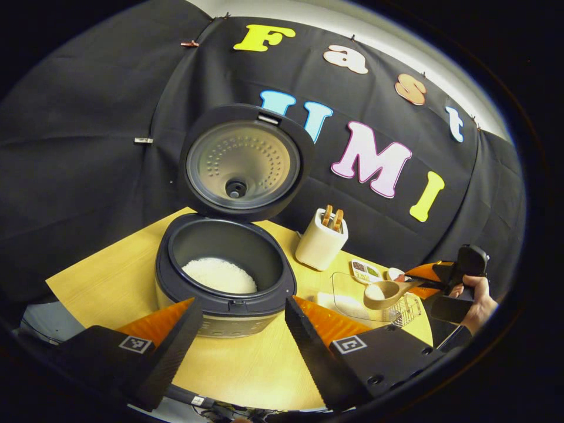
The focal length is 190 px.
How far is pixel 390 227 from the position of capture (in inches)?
31.61

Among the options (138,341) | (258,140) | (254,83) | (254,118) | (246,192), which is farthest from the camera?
(254,83)

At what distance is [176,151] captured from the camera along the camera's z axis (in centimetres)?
75.7

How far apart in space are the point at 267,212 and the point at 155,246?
300mm

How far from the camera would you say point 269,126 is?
25.5 cm

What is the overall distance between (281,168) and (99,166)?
73.7cm

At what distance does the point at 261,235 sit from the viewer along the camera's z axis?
368 millimetres

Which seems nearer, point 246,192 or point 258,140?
point 258,140

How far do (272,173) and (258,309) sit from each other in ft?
0.85

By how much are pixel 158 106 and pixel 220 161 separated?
780 millimetres

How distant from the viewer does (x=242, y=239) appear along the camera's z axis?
0.37 m

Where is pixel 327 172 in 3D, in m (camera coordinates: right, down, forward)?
(0.200, -0.188, 0.776)

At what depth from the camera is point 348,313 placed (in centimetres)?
40.8

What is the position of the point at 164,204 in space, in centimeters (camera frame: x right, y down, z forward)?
(-59.8, -4.7, 82.4)

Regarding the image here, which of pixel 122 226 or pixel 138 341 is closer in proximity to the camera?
pixel 138 341

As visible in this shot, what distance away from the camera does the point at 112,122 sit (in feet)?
1.42

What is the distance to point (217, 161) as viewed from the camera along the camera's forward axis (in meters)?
0.30

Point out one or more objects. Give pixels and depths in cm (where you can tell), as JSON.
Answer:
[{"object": "rice cooker", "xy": [221, 294], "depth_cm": 19.9}, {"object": "wooden spoon", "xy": [380, 293]}, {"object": "toaster", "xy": [320, 241], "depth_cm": 56.1}, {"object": "clear rice container", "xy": [347, 291]}]
